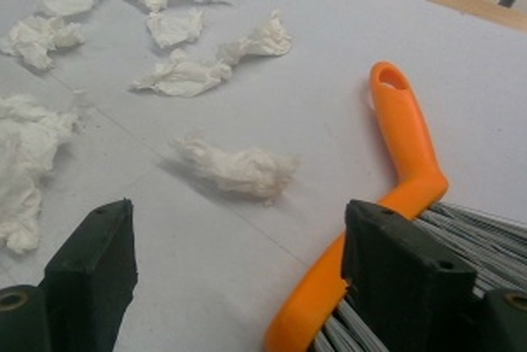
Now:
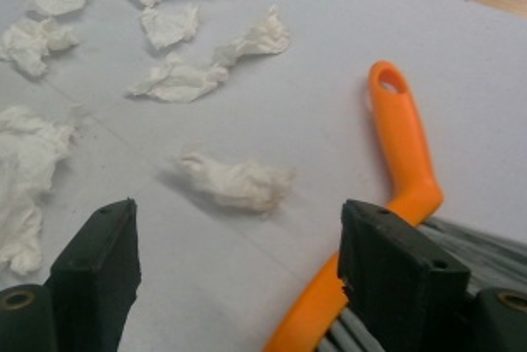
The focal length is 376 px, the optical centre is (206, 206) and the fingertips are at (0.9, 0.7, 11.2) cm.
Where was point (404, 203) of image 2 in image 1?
[408, 189]
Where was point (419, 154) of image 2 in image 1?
[422, 144]
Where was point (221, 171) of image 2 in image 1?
[224, 157]
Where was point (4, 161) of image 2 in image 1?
[5, 141]
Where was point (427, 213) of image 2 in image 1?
[433, 198]
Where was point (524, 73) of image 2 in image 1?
[521, 78]
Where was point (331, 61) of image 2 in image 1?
[332, 63]
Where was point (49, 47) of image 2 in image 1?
[55, 43]
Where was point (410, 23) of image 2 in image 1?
[408, 30]
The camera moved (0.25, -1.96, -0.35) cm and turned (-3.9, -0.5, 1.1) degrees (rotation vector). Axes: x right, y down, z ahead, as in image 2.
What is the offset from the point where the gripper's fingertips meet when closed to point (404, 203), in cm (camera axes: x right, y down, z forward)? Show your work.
Match in image 1: (408, 189)
Lens distortion: small
Without the rotation = (408, 189) rotated by (3.9, 0.5, -1.1) degrees = (413, 159)
Parallax in y = 159 - 203 = -44 px
Pixels from centre = 159 - 206 = -47 px
Depth = (focal length * move down - pixels from centre * move ahead) / parallax = (376 * (-1.96) - (-47) * (-0.35)) / (-44) = (-736.96 - 16.45) / (-44) = -753.41 / (-44) = 17.1 cm
Right of the camera = (x - centre x) * depth / focal length = (404 - 206) * 17.1 / 376 = 9.0 cm
Down from the camera = (y - centre y) * depth / focal length = (203 - 206) * 17.1 / 376 = -0.1 cm
From the fingertips = (right, down, depth) - fingertips = (9.0, -0.1, 17.1) - (0.9, 0.7, 11.2) = (8.1, -0.8, 5.9) cm
Would the fingertips close on that exact spot? no
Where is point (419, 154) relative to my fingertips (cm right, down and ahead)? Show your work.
Match in image 1: (422, 144)
Lens distortion: small
Without the rotation = (422, 144) rotated by (3.9, 0.5, -1.1) degrees = (428, 113)
Parallax in y = 113 - 154 = -41 px
Pixels from centre = 113 - 206 = -93 px
Depth = (focal length * move down - pixels from centre * move ahead) / parallax = (376 * (-1.96) - (-93) * (-0.35)) / (-41) = (-736.96 - 32.55) / (-41) = -769.51 / (-41) = 18.8 cm
Right of the camera ~ 10.8 cm
Down from the camera ~ -2.6 cm
From the fingertips = (right, down, depth) - fingertips = (10.8, -2.6, 18.8) - (0.9, 0.7, 11.2) = (9.9, -3.3, 7.6) cm
Would the fingertips close on that exact spot? no
